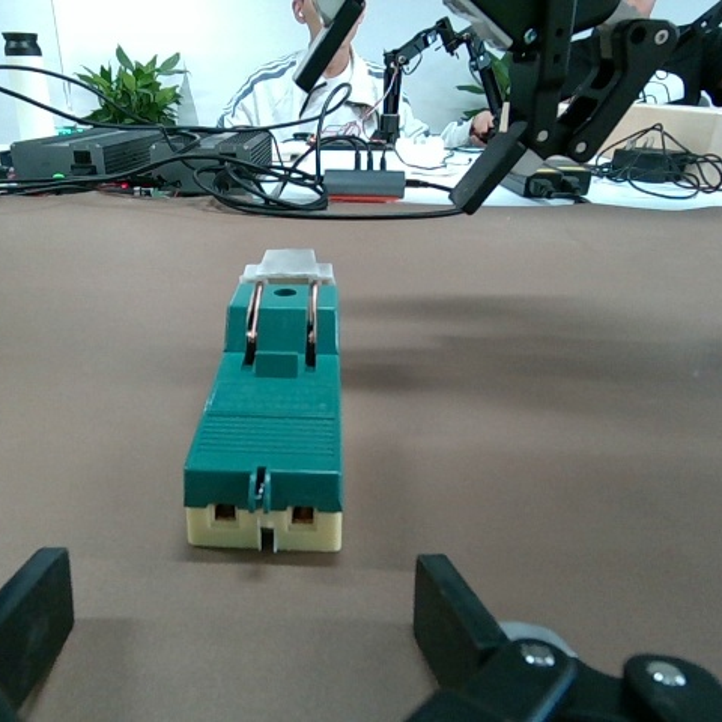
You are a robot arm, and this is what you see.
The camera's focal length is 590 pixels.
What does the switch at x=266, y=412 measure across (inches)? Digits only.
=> 1.7
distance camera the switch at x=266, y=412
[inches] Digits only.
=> 7.1
